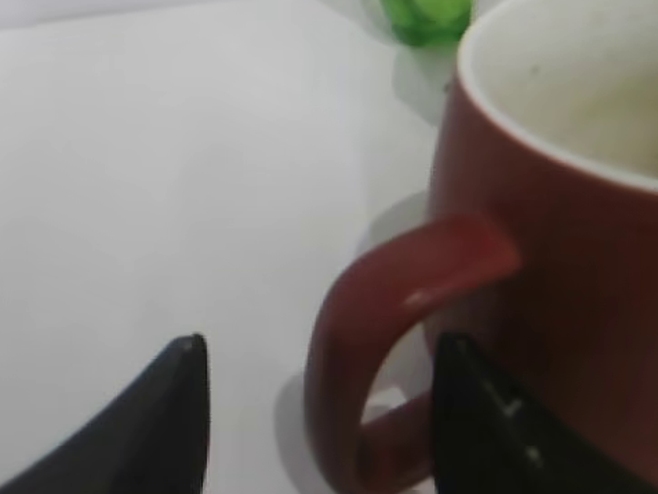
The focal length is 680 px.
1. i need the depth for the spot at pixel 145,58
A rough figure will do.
roughly 0.31 metres
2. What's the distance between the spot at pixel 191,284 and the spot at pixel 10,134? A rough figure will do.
roughly 0.13 metres
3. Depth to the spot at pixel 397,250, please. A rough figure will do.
roughly 0.10 metres
